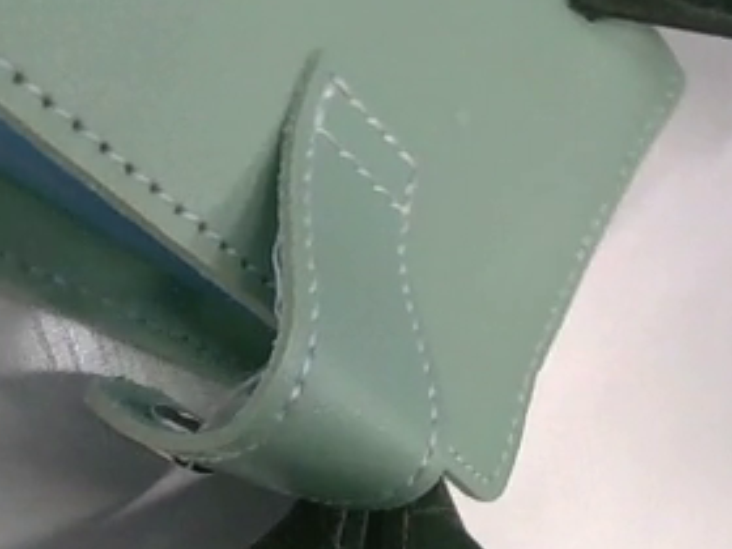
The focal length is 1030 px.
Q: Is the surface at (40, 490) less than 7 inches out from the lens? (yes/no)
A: Yes
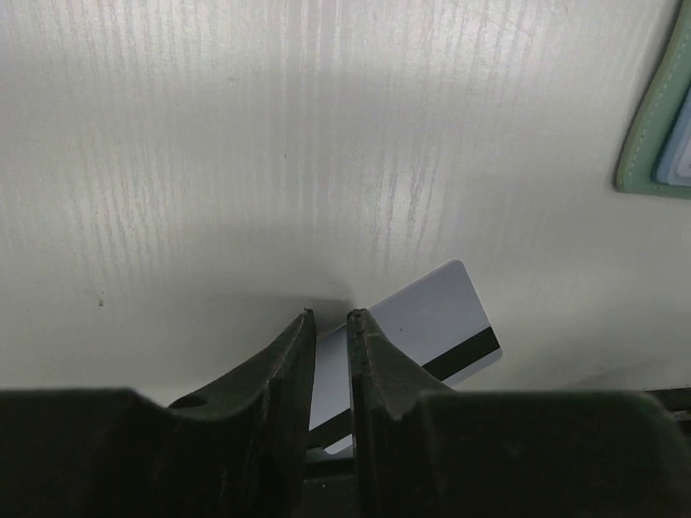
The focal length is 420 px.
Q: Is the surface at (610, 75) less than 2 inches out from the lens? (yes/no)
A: No
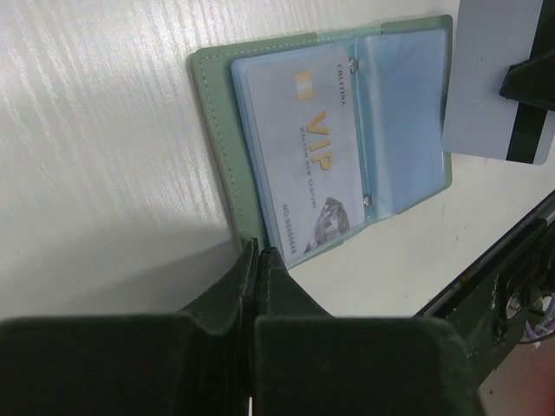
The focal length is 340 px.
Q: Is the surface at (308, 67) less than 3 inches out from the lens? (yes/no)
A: No
